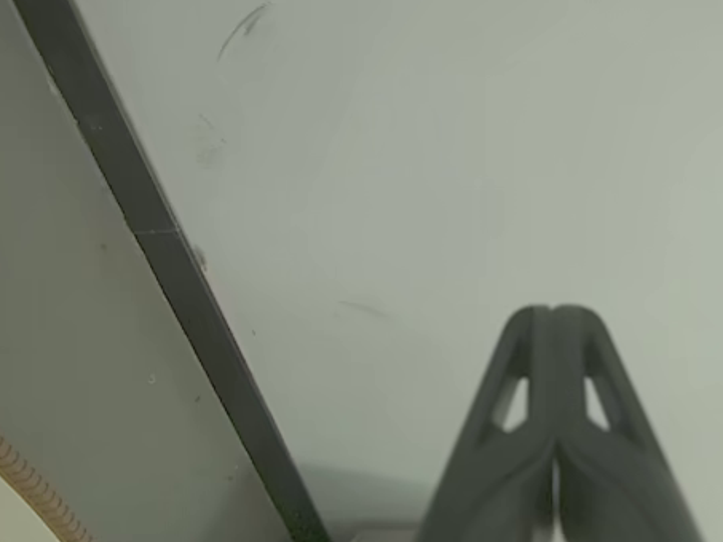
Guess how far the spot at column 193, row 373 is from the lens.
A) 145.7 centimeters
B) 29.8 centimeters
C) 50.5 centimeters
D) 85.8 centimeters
D)

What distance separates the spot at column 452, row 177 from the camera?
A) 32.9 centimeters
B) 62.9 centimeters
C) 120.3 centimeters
B)

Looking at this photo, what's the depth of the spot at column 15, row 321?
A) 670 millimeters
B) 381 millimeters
A)

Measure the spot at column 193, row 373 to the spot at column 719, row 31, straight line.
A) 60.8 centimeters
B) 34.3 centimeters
A)

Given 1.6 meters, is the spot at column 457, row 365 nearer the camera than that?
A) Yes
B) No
A)

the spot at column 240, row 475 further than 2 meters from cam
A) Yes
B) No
B)

